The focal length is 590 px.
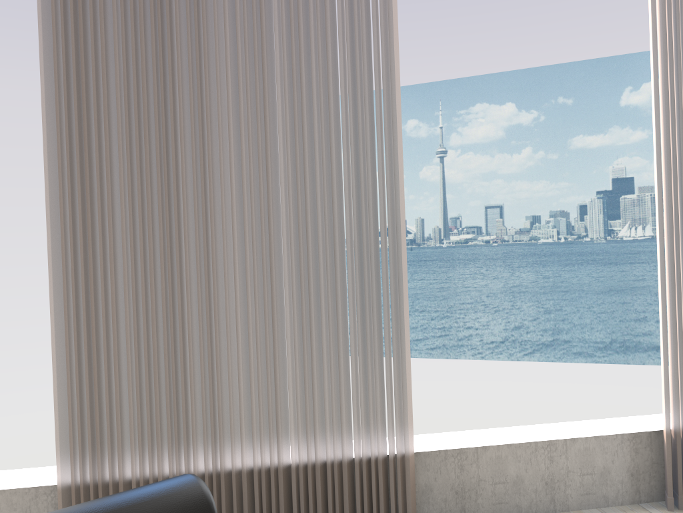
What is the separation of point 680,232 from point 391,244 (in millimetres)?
1080

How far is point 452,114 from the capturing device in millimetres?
31001

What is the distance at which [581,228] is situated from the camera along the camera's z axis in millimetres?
28833

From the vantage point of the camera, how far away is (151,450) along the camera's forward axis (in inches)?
72.1

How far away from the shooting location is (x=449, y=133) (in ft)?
102

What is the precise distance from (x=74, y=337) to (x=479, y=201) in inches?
1182

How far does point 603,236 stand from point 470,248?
251 inches

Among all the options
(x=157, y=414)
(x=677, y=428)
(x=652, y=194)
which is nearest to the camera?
(x=157, y=414)

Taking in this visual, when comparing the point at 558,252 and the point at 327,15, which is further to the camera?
the point at 558,252

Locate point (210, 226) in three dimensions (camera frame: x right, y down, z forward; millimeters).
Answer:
(-418, -95, 1885)

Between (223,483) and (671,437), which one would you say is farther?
(671,437)

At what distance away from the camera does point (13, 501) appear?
1847 millimetres

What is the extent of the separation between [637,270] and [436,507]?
29.3 metres

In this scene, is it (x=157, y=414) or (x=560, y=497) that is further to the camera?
(x=560, y=497)

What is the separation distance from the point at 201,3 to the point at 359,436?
1.49 meters

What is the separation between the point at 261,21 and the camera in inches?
74.0

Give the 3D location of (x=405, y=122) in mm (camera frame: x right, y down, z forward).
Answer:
(3476, -7223, 31948)

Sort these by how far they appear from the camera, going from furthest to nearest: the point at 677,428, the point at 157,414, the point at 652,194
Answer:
the point at 652,194 > the point at 677,428 > the point at 157,414

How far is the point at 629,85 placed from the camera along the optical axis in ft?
91.6

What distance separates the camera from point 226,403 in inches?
74.3

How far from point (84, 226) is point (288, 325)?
0.70 metres

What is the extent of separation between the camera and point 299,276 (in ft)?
6.33

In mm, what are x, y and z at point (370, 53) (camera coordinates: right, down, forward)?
(96, -675, 1967)
